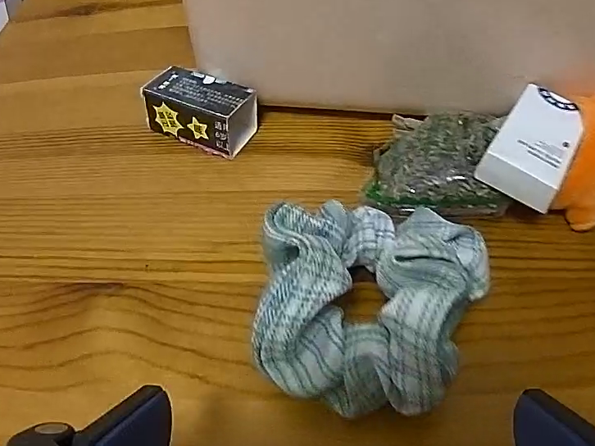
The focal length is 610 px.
Splitting the picture with one vertical line so the orange plush and the green checked scrunchie land on different sides, which side gets the orange plush: right or left?
A. right
B. left
A.
To drag a cursor across this photo from the orange plush to the green checked scrunchie, which way would you move the mouse, left or right?
A. right
B. left
B.
Which image half, left or right, should the arm drop a lid in so it is on the other side from the white box at 528,159?
A. left
B. right
A.
